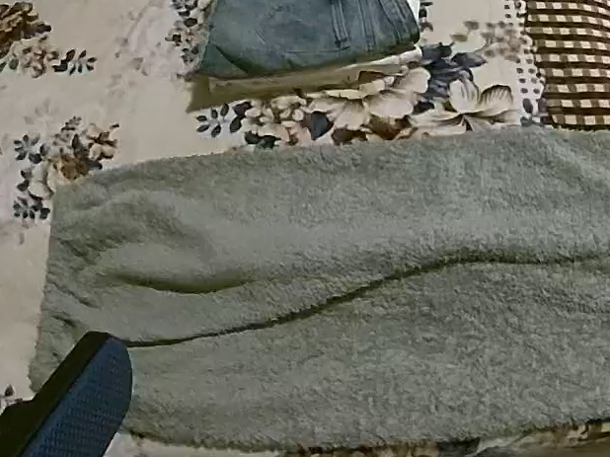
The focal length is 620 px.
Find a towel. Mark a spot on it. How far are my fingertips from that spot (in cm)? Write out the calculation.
Where the fingertips would meet: pixel (393, 333), depth ≈ 12.9 cm
Towel: pixel (379, 282), depth ≈ 77.3 cm
Ahead = object depth - fingertip depth = 77.3 - 12.9 = 64.4 cm
Right of the fingertips ≈ -1.3 cm
Down from the fingertips ≈ 11.4 cm
Total distance = sqrt(ahead^2 + right^2 + down^2) = sqrt(64.4^2 + (-1.3)^2 + 11.4^2) = 65.4 cm
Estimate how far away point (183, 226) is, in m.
0.768
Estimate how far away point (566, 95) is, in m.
0.917
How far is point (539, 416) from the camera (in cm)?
74.0
